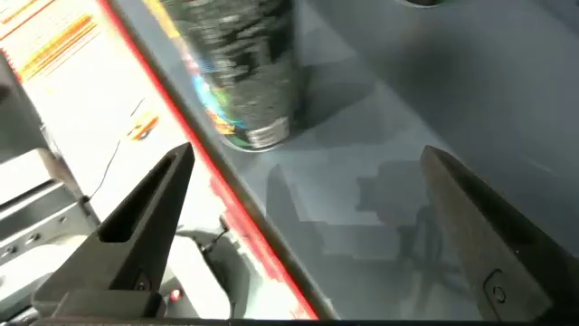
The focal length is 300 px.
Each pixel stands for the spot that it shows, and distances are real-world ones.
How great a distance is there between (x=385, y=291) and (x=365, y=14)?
22.9 cm

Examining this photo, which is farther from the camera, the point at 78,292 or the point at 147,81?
the point at 147,81

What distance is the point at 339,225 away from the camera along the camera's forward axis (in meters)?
0.215

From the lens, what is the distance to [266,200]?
0.224 metres

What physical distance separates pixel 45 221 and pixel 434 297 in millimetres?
415

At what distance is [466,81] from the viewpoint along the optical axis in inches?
9.45

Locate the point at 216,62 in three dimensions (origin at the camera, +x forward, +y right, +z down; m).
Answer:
(0.122, -0.029, -0.041)

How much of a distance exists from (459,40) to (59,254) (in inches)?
19.11

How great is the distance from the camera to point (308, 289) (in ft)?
0.660

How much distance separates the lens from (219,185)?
222 millimetres

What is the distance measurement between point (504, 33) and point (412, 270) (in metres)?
0.212

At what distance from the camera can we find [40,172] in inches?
13.64

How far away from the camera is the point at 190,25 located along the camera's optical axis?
103 millimetres

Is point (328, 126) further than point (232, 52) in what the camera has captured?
Yes

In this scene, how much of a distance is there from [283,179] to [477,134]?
15.5 centimetres

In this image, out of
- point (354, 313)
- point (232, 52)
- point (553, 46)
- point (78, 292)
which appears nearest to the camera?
point (78, 292)

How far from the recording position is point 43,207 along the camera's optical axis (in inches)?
13.70

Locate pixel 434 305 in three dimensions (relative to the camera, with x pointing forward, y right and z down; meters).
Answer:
(0.195, 0.097, 0.096)

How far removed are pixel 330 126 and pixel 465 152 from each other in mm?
105

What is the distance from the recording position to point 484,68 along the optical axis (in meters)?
0.242

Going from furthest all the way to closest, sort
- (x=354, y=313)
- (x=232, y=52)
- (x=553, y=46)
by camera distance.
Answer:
(x=553, y=46), (x=354, y=313), (x=232, y=52)

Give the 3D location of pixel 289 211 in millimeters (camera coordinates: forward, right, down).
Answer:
(221, 1, 37)

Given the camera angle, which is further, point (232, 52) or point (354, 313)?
point (354, 313)
